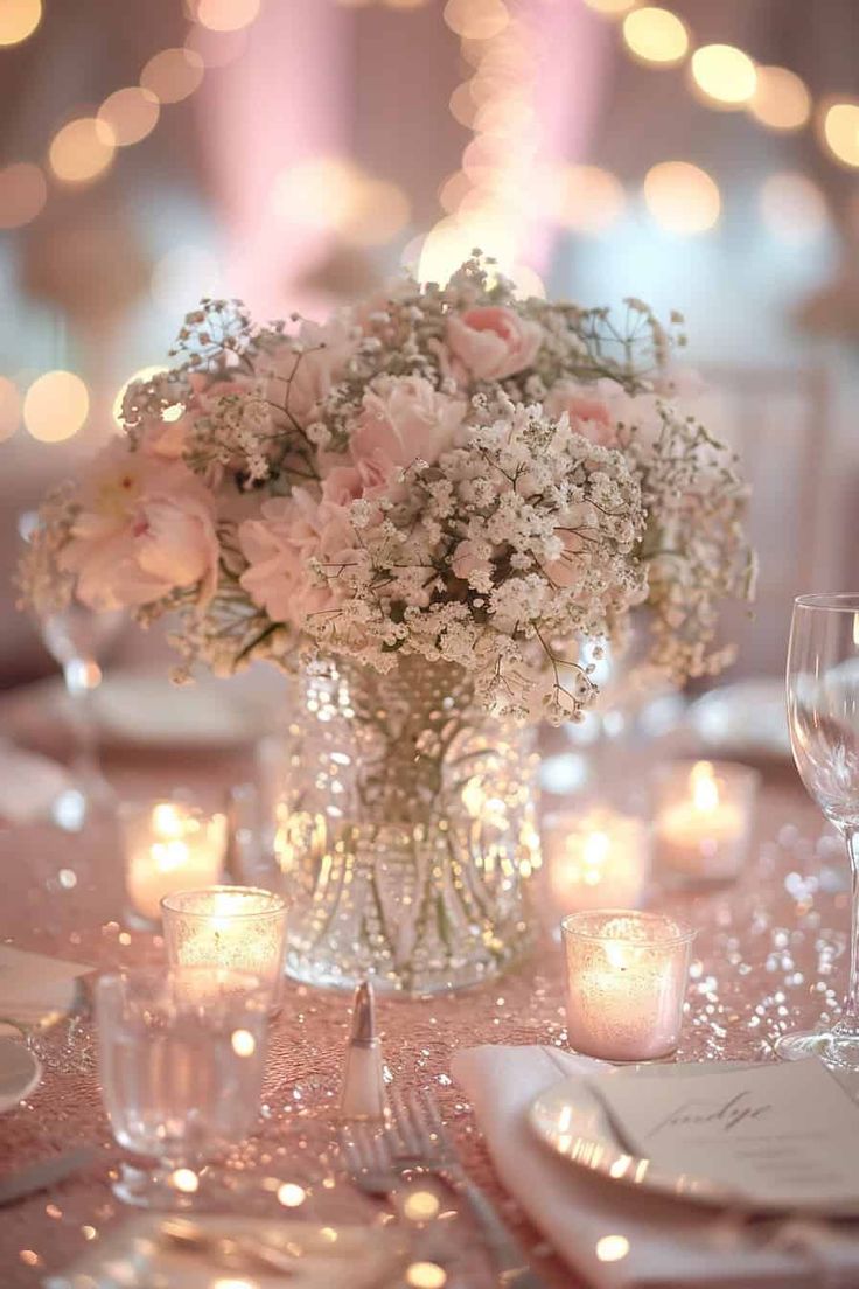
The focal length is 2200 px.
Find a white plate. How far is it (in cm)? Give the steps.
Pixel: (182, 708)
Edge pixels: (50, 705), (283, 705)
Size in pixels = 283 - 50 = 233 px
Actual size ~ 17.0 cm
Distance from the camera = focal length * actual size / size in pixels = 2200 * 17.0 / 233 = 160.5 cm
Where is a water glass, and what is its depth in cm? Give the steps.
Pixel: (177, 1073)
Edge pixels: (162, 1206), (190, 969)
Size in pixels = sqrt((190 - 162)**2 + (1206 - 969)**2) = 239 px
Actual size ~ 9.1 cm
Distance from the camera = focal length * actual size / size in pixels = 2200 * 9.1 / 239 = 83.8 cm
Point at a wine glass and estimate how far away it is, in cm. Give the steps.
Pixel: (79, 681)
Edge pixels: (32, 510), (83, 826)
Size in pixels = sqrt((83 - 32)**2 + (826 - 510)**2) = 320 px
Actual size ~ 20.8 cm
Distance from the camera = focal length * actual size / size in pixels = 2200 * 20.8 / 320 = 143.0 cm
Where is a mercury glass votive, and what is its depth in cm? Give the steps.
Pixel: (624, 982)
Edge pixels: (623, 908), (626, 1060)
Size in pixels = sqrt((626 - 623)**2 + (1060 - 908)**2) = 152 px
Actual size ~ 6.6 cm
Distance from the camera = focal length * actual size / size in pixels = 2200 * 6.6 / 152 = 95.5 cm
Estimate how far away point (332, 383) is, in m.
1.030
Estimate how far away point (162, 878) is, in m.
1.158
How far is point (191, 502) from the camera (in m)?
1.019
